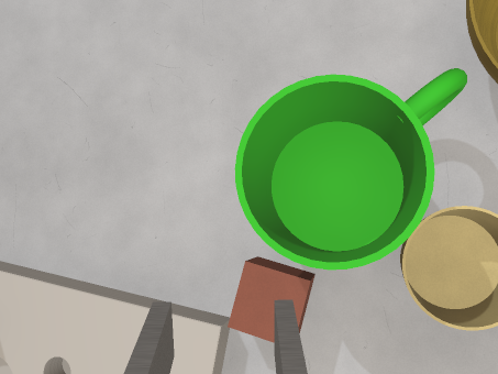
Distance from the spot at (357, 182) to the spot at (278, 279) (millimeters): 73 millimetres
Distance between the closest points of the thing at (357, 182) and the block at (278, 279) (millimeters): 12 millimetres
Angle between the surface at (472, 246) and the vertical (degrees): 90°
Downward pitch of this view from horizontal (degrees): 77°
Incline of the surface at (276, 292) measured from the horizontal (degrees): 0°
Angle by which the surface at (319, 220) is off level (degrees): 0°
